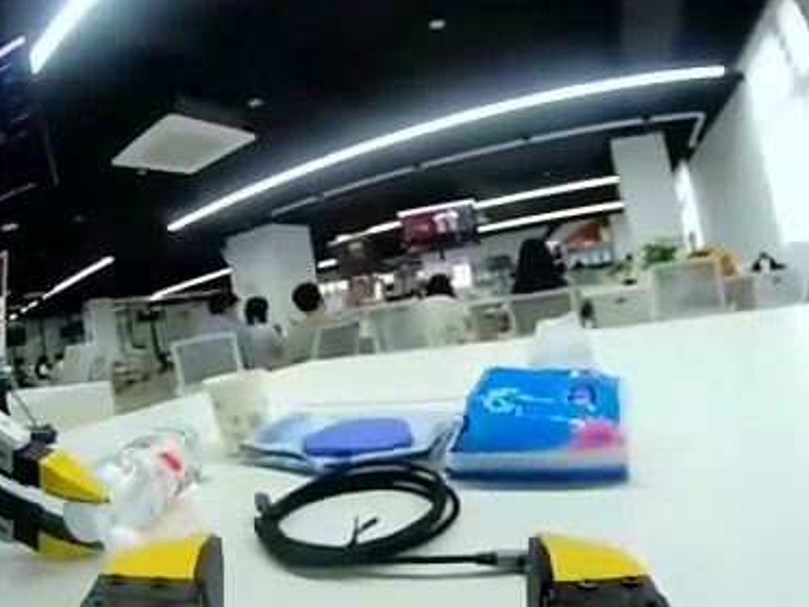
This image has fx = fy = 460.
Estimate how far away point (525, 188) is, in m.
4.924
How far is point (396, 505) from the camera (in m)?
0.308
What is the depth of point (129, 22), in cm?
206.4
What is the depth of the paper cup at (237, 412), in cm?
53.1
